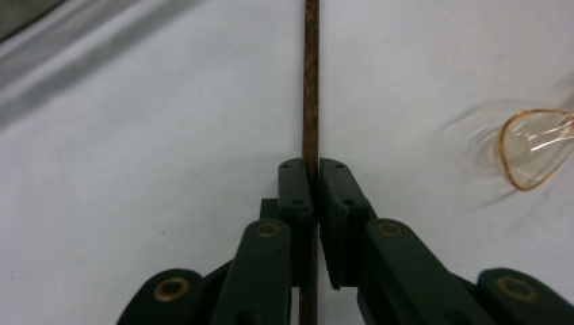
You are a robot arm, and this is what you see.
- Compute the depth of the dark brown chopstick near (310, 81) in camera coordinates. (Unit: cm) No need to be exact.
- 11 cm
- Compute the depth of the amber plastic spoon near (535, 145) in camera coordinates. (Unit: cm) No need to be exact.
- 11 cm
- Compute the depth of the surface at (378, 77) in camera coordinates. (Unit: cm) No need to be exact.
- 11 cm
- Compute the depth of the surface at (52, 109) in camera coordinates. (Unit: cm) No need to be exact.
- 11 cm
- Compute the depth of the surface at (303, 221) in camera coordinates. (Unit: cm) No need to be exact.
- 7 cm
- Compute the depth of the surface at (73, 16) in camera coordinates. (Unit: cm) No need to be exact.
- 11 cm
